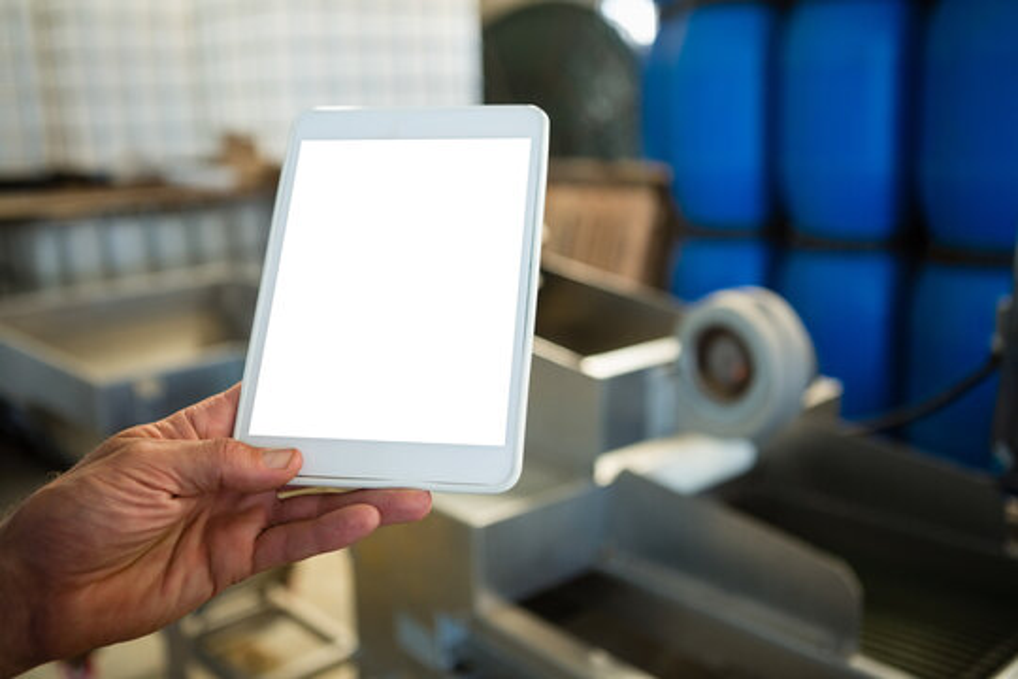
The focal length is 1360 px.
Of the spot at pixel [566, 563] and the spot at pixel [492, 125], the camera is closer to the spot at pixel [492, 125].
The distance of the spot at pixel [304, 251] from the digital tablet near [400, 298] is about 0.07 meters.
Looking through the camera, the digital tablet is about 0.69 meters away.
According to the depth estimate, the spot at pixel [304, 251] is 0.72 meters from the camera.
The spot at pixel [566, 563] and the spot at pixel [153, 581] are 0.38 meters apart.
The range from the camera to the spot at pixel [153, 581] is 0.75 meters.
